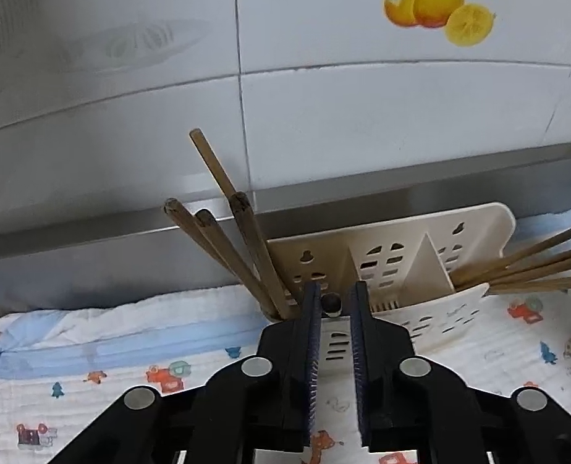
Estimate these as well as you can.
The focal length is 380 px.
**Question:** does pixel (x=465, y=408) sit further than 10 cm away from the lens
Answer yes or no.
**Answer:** no

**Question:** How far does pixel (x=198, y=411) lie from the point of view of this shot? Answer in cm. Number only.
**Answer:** 6.9

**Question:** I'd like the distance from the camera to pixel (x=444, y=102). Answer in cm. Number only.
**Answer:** 29.2

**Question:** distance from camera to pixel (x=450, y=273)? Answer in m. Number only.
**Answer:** 0.327

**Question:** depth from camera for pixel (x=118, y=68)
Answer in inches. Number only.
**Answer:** 8.5

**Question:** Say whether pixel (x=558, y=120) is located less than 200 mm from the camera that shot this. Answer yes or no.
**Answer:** no

